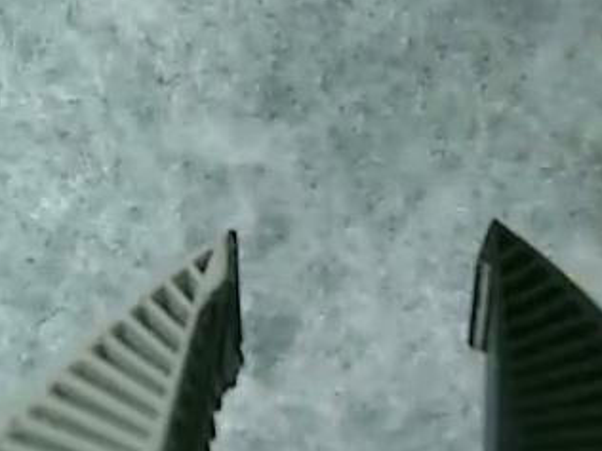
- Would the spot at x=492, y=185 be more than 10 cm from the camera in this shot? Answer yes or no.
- Yes.
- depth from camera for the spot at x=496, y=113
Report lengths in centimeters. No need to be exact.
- 15 cm.
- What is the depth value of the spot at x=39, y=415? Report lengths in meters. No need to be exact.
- 0.10 m.
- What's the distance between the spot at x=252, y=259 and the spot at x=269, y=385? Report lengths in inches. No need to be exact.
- 1 in.
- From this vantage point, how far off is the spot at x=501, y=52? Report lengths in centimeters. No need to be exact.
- 15 cm.
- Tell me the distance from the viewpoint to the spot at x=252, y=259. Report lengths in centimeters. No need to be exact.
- 16 cm.
